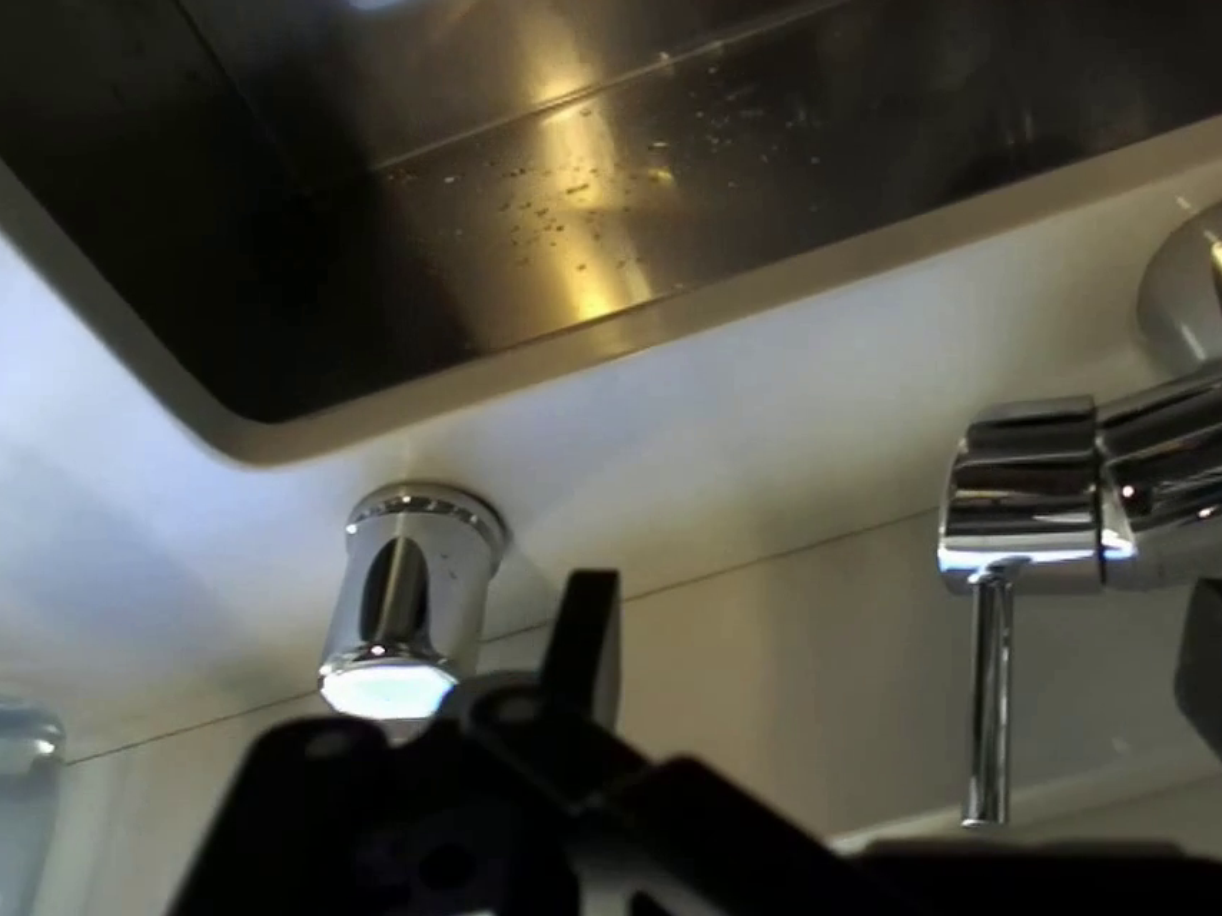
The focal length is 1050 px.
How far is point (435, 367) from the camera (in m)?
0.318
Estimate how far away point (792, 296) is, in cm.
27.9
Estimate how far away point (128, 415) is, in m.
0.278
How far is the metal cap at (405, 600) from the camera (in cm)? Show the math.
Real size: about 4.0 cm
Edge pixels: (341, 585), (482, 620)
Size in pixels = sqrt((482 - 341)^2 + (620 - 585)^2) = 145 px
Depth = focal length * real size / size in pixels = 1050 * 4.0 / 145 = 29.0 cm
